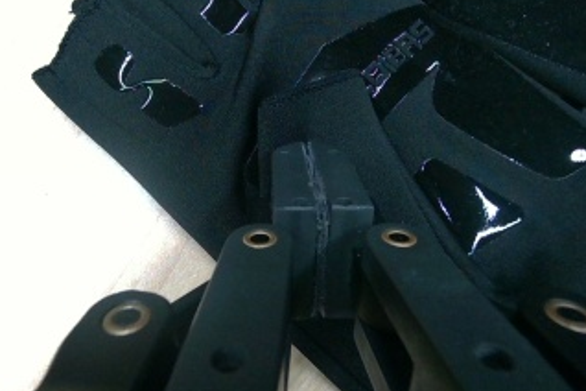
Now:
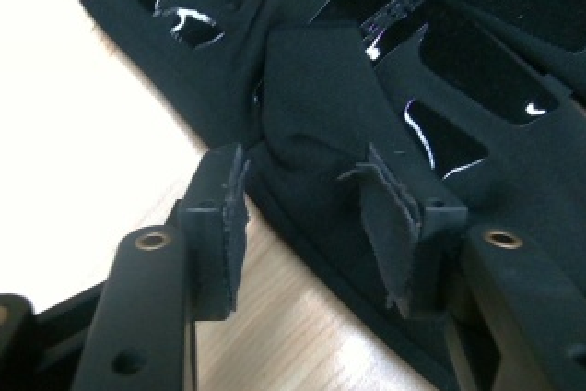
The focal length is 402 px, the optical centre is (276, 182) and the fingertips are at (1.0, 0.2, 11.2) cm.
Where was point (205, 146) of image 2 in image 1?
[191, 240]
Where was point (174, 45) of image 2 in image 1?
[146, 125]
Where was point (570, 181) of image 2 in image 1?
out of view
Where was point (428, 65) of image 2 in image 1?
[444, 113]
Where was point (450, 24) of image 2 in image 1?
[466, 60]
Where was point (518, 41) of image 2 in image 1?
[548, 73]
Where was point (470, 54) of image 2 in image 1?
[493, 94]
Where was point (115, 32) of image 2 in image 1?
[77, 115]
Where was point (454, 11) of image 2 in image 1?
[469, 44]
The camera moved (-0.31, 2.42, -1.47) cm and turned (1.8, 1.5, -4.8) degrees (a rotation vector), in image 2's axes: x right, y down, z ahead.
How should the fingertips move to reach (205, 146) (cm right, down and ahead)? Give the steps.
Match in image 1: (191, 240)
Lens distortion: small
Corrected for the turn = (191, 240) rotated by (-1.8, -1.5, 4.8) degrees = (174, 245)
Disparity in y = 245 - 146 = 99 px
Pixels from centre = 245 - 182 = 63 px
Depth = (focal length · move down - pixels from centre · move ahead) / disparity = (402 · 2.42 - 63 · (-1.47)) / 99 = (972.84 - (-92.61)) / 99 = 1065.45 / 99 = 10.8 cm
Right of the camera = (x - centre x) · depth / focal length = (205 - 276) · 10.8 / 402 = -1.9 cm
Down from the camera = (y - centre y) · depth / focal length = (146 - 182) · 10.8 / 402 = -1.0 cm
From the fingertips = (right, down, depth) - fingertips = (-1.9, -1.0, 10.8) - (1.0, 0.2, 11.2) = (-2.9, -1.2, -0.4) cm
Would the fingertips close on that exact spot? maybe
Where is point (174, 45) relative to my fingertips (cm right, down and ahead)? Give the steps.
Match in image 1: (146, 125)
Lens distortion: small
Corrected for the turn = (146, 125) rotated by (-1.8, -1.5, 4.8) degrees = (140, 126)
Disparity in y = 126 - 45 = 81 px
Pixels from centre = 126 - 182 = -56 px
Depth = (focal length · move down - pixels from centre · move ahead) / disparity = (402 · 2.42 - (-56) · (-1.47)) / 81 = (972.84 - 82.32) / 81 = 890.52 / 81 = 11.0 cm
Right of the camera = (x - centre x) · depth / focal length = (174 - 276) · 11.0 / 402 = -2.8 cm
Down from the camera = (y - centre y) · depth / focal length = (45 - 182) · 11.0 / 402 = -3.7 cm
From the fingertips = (right, down, depth) - fingertips = (-2.8, -3.7, 11.0) - (1.0, 0.2, 11.2) = (-3.8, -3.9, -0.2) cm
Would the fingertips close on that exact spot? no
